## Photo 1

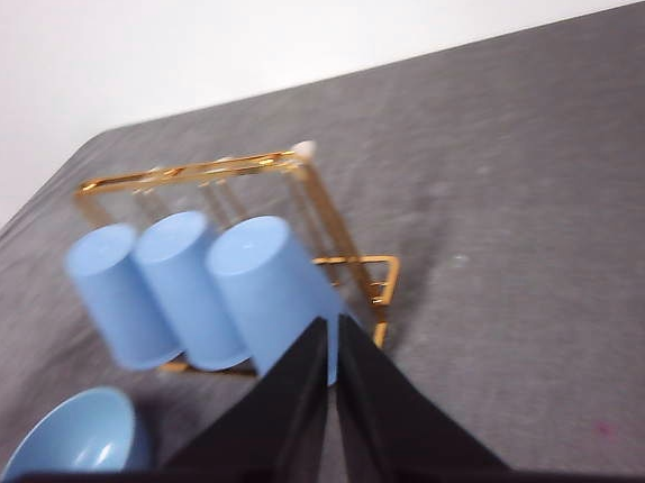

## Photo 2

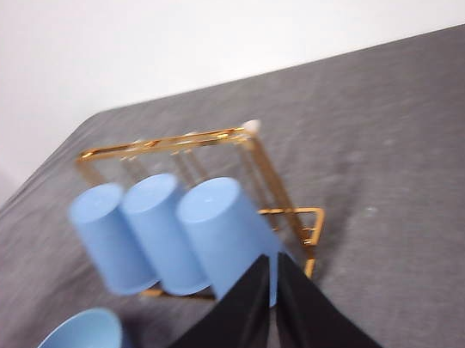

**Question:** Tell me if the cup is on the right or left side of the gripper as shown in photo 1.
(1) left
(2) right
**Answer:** (1)

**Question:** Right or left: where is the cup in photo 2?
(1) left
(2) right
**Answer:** (1)

